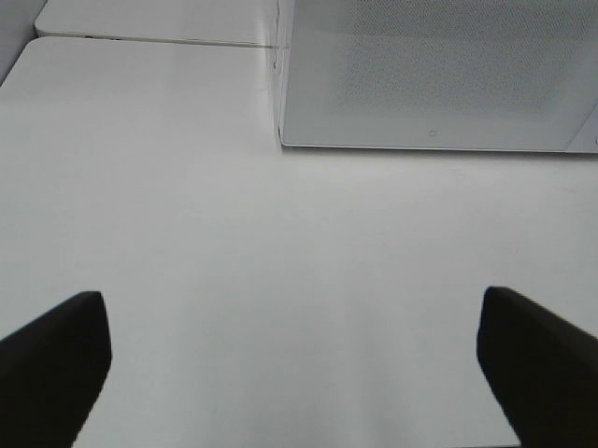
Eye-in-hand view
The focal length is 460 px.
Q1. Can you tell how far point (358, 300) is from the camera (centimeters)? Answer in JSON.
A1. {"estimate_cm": 40.5}

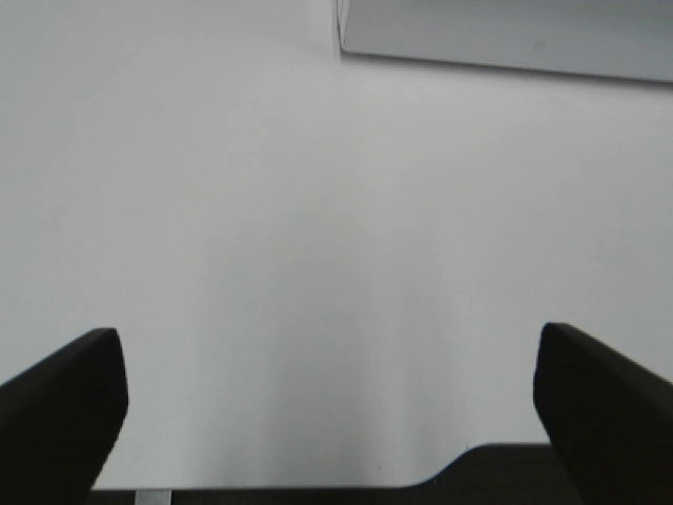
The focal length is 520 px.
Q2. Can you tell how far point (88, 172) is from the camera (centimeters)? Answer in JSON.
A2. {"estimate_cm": 38.8}

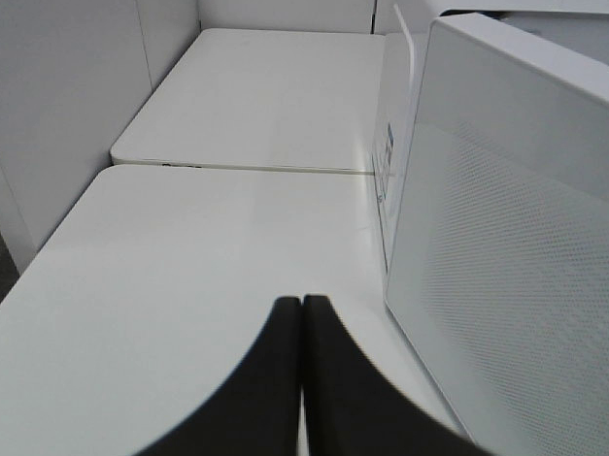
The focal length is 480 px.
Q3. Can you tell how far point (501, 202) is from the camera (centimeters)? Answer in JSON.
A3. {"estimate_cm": 24.9}

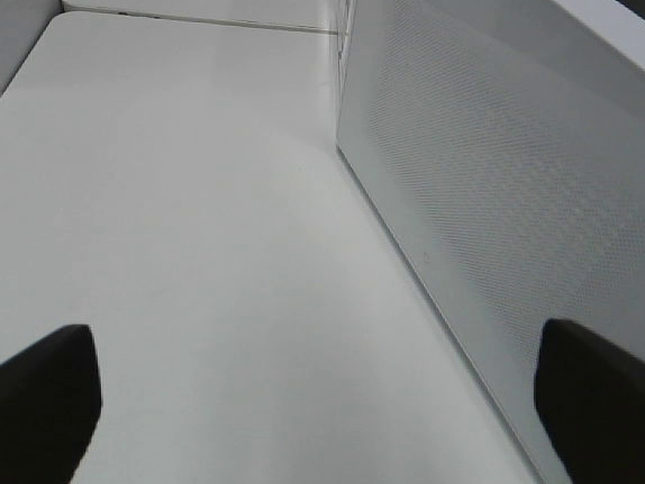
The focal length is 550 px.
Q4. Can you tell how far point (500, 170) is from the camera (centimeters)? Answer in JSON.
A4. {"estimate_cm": 32.2}

